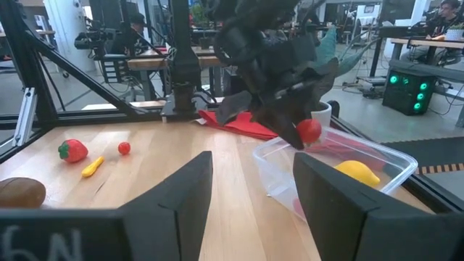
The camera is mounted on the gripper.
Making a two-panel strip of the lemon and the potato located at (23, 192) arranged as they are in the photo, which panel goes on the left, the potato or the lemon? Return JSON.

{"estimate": "the potato"}

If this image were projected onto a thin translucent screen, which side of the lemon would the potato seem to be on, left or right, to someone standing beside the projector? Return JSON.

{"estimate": "left"}

